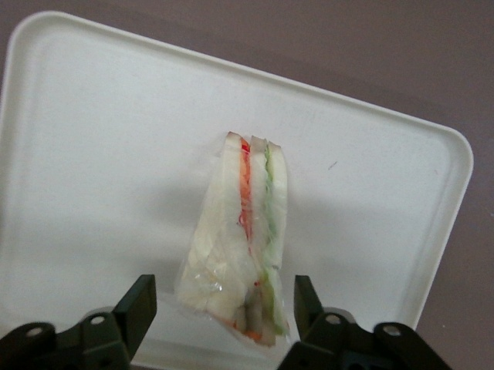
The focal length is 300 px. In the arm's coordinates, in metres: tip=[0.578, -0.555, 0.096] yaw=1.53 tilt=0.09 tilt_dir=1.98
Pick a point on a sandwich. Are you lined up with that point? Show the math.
Sandwich: at (243, 240)
Going straight down, the gripper lands at: (225, 256)
Offset right in the image ~ 0.013 m
Offset up in the image ~ 0.011 m
Image right, in the arm's axes = (cos(yaw), sin(yaw)) = (cos(1.53), sin(1.53)) = (0.041, 0.999)
Image up, in the arm's axes = (-sin(yaw), cos(yaw)) = (-0.999, 0.041)
Move = offset right * image right + offset up * image up = 0.013 * (0.041, 0.999) + 0.011 * (-0.999, 0.041) = (-0.010, 0.013) m
Target = tip + move = (0.578, -0.555) + (-0.010, 0.013) = (0.568, -0.542) m
Length of the move = sqrt((-0.010)**2 + 0.013**2) = 0.016 m
Lined up (within 0.02 m)? 0.016 < 0.02, so yes
